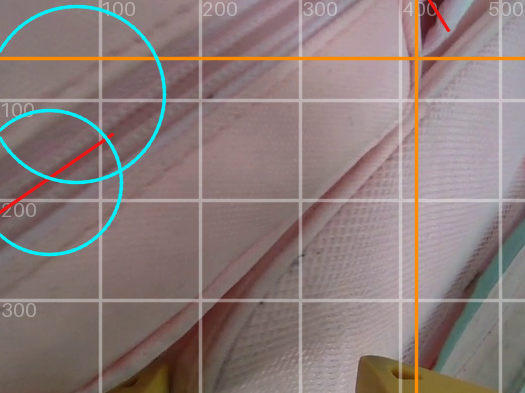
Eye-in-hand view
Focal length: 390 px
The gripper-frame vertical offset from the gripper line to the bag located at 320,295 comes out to 0.016 m up.
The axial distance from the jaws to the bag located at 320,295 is 0.011 m.
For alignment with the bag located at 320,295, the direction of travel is right.
